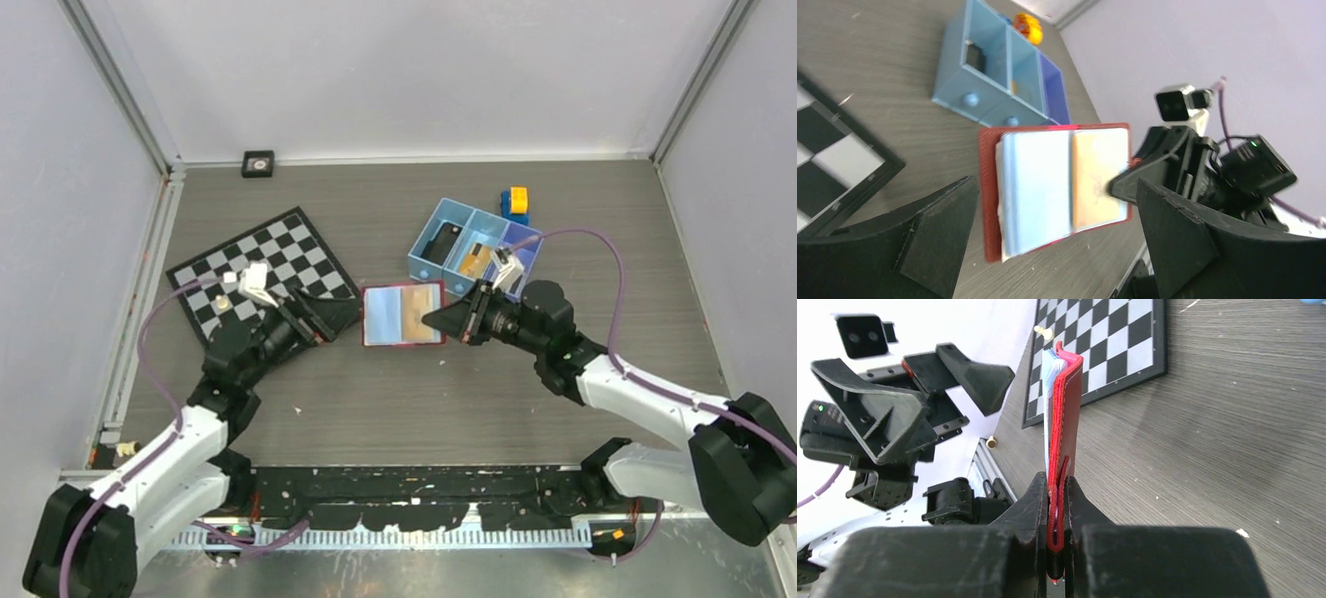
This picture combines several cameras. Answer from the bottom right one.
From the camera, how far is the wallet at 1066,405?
4.0in
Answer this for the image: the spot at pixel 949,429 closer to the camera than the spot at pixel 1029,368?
yes
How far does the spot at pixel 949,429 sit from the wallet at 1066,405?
8.8in
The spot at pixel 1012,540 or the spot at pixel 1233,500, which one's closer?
the spot at pixel 1012,540
